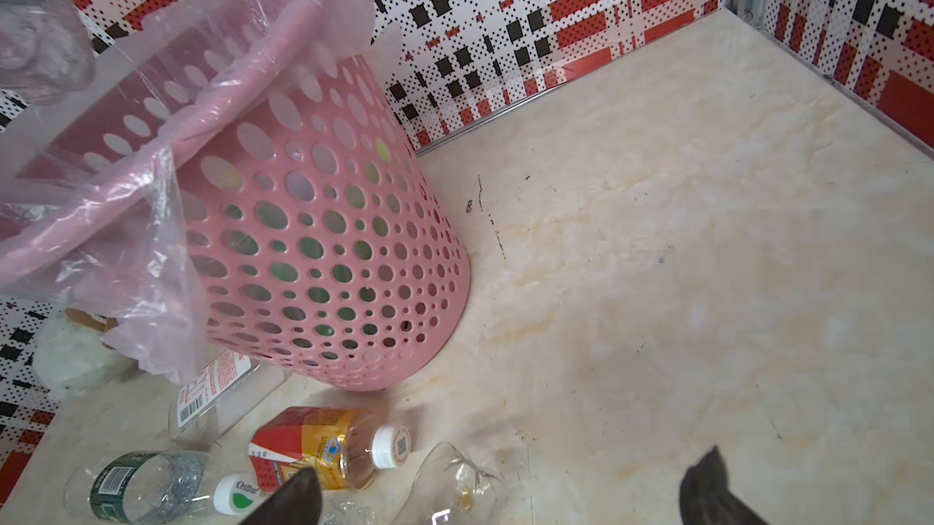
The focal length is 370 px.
> What about the pink bin @ (330, 233), within 330 mm of the jaw tips? True or false?
true
